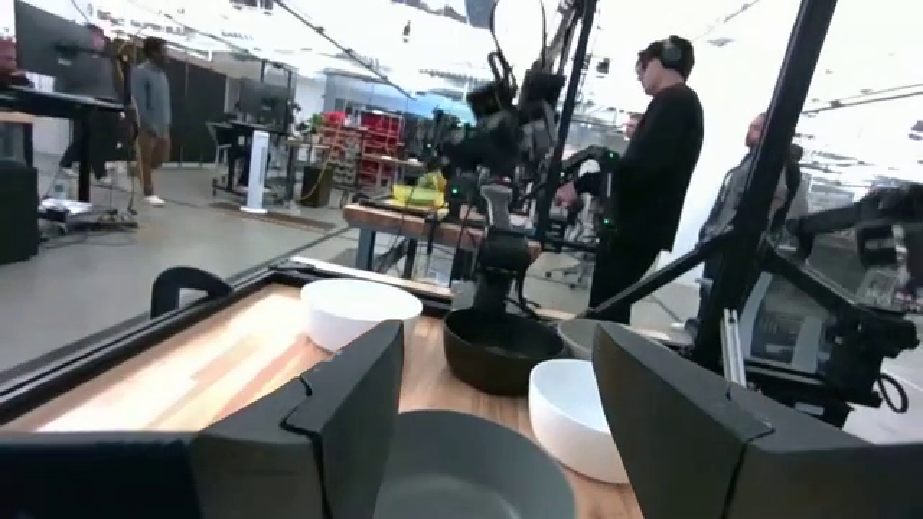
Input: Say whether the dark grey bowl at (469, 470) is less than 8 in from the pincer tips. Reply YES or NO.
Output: NO
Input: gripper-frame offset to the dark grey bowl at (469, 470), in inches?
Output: left by 0.3 in, then down by 9.7 in, then forward by 8.5 in
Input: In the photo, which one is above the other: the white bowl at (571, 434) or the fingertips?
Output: the fingertips
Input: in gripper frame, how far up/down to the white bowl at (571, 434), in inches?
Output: down by 9.2 in
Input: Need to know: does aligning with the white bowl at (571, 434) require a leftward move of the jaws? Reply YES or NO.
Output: NO
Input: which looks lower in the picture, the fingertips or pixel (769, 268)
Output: the fingertips
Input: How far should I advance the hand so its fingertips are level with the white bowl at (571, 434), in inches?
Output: 9.7 in
